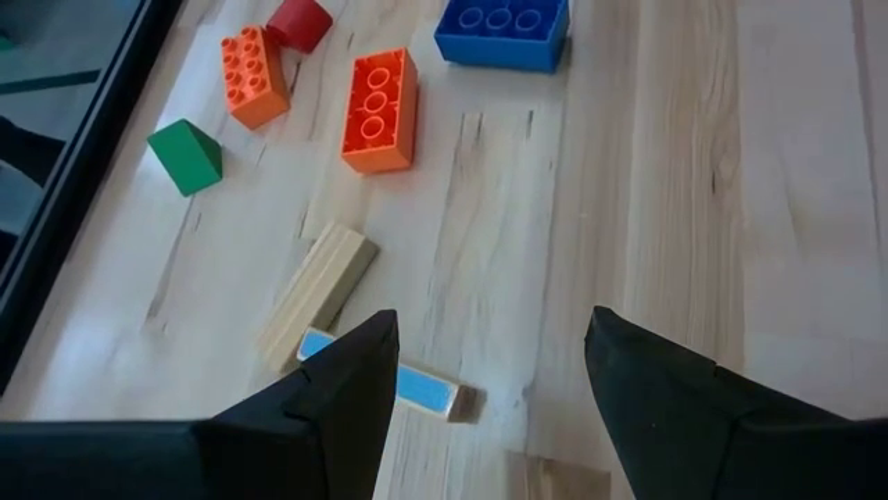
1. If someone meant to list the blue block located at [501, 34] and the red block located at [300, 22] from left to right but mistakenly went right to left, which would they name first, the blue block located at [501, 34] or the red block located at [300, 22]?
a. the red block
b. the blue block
b. the blue block
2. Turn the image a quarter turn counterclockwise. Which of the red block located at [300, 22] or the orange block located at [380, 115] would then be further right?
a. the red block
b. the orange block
b. the orange block
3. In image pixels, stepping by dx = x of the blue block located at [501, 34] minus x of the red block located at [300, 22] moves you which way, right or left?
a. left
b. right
b. right
